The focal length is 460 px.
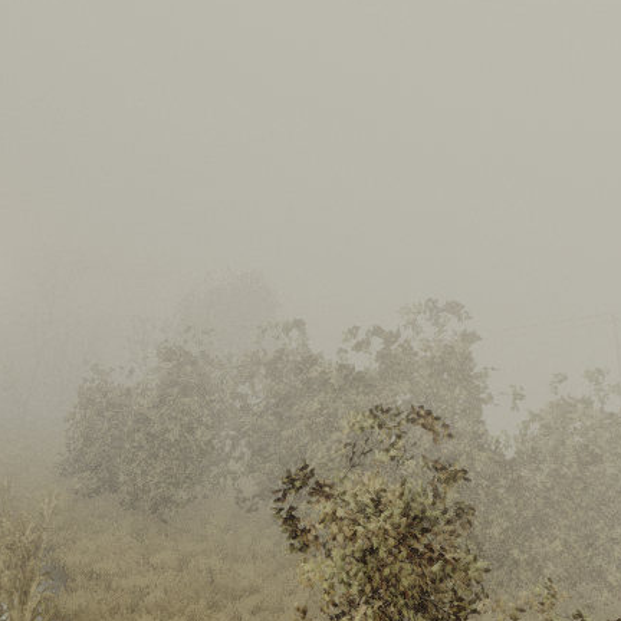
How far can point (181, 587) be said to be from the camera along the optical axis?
1043 cm

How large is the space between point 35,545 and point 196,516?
24.7 ft

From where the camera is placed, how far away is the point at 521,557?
38.6 feet

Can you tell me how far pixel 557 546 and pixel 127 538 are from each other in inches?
437

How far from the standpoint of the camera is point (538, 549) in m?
12.0

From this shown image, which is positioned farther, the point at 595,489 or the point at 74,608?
the point at 595,489

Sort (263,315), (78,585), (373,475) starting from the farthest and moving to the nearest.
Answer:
(263,315) > (78,585) > (373,475)

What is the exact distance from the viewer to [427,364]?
1413 centimetres

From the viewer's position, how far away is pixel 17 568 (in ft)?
34.3

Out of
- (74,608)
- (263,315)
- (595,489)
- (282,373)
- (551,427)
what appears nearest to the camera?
(74,608)

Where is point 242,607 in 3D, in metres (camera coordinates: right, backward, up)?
(-1.60, -10.79, -6.45)

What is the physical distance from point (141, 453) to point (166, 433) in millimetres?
1024

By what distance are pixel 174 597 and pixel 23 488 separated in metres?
12.3

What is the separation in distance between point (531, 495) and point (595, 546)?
1524 mm

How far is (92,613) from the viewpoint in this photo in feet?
28.8

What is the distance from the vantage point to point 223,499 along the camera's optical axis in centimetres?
1926

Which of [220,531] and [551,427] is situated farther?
[220,531]

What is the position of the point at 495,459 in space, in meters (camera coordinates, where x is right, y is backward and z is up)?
(4.64, -13.04, -3.78)

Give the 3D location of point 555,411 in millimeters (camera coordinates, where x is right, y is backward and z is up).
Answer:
(6886, -14506, -2826)

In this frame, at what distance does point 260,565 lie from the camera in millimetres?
12972

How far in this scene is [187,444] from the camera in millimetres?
15822

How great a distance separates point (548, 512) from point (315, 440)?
20.9 ft

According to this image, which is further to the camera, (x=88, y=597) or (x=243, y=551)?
(x=243, y=551)
